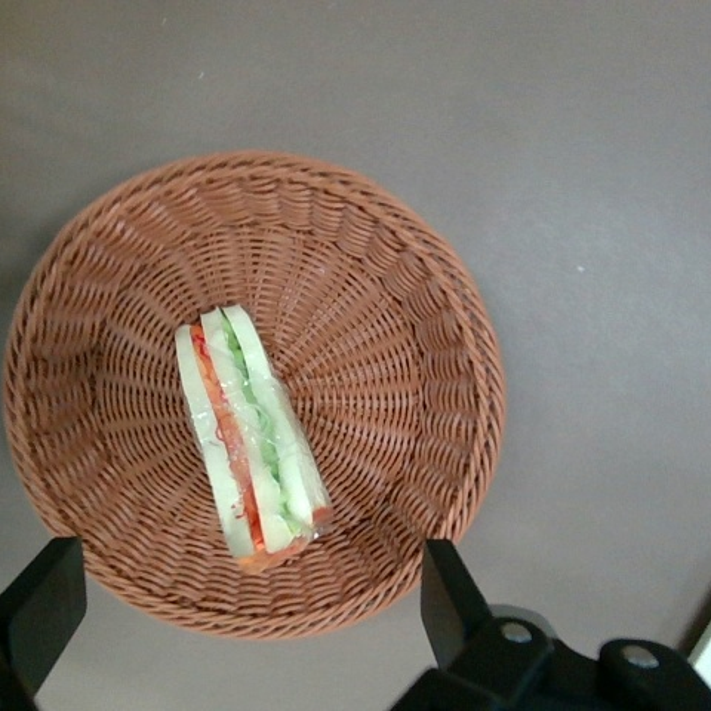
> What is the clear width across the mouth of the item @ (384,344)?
272 millimeters
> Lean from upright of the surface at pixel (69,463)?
33°
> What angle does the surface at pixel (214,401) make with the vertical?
47°
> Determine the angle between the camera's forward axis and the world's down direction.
10°
